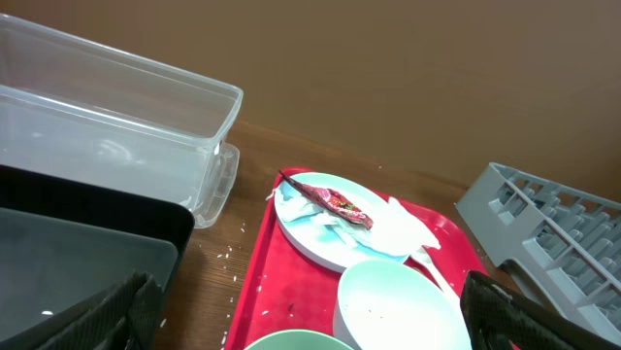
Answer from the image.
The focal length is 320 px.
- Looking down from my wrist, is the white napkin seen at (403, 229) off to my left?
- no
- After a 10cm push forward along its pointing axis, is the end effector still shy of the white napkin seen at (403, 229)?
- yes
